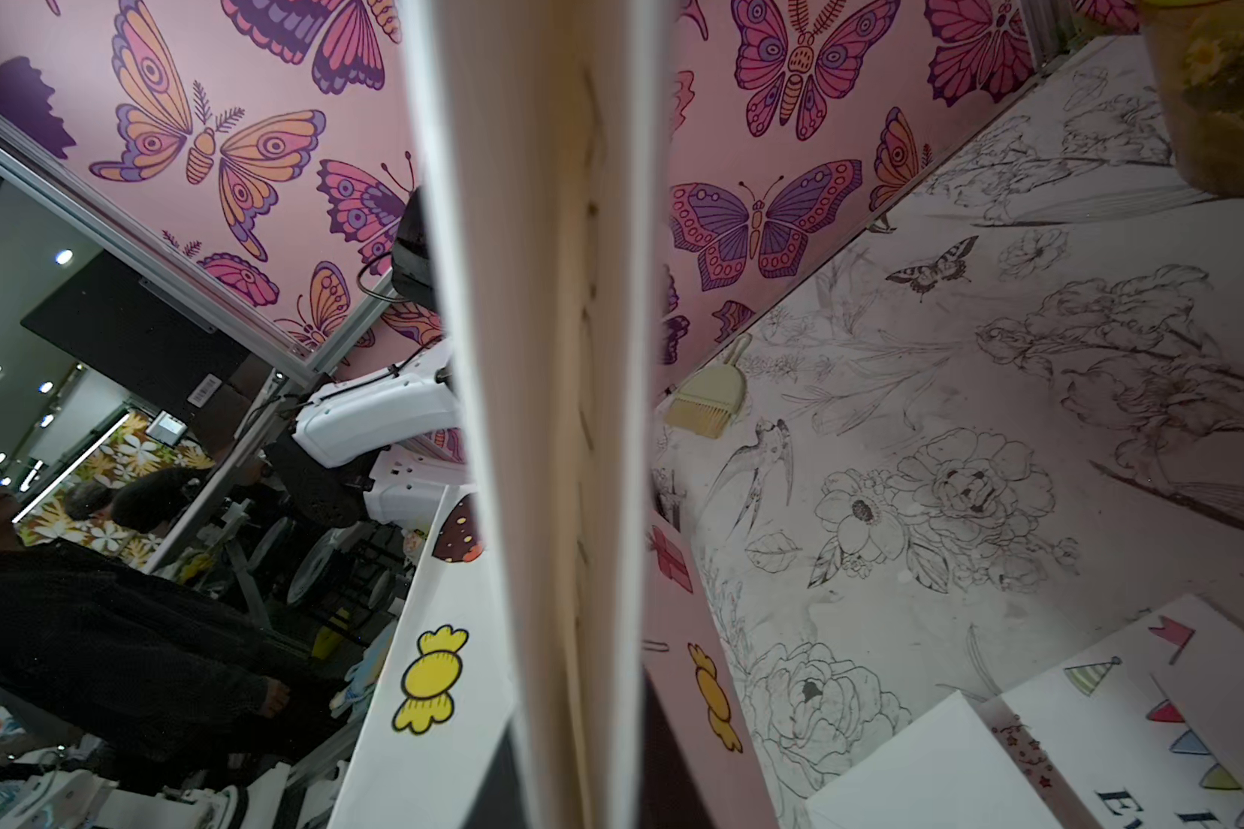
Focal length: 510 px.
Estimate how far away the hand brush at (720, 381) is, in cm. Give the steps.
Physical size ≈ 14.7 cm
Opposite edges: (688, 429), (750, 338)
Apparent size = √((750 − 688)² + (429 − 338)²) = 110 px
Depth = focal length × physical size / apparent size = 510 × 14.7 / 110 = 68.2 cm
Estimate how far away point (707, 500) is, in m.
0.603
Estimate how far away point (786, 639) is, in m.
0.450
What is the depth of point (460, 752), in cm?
14.7
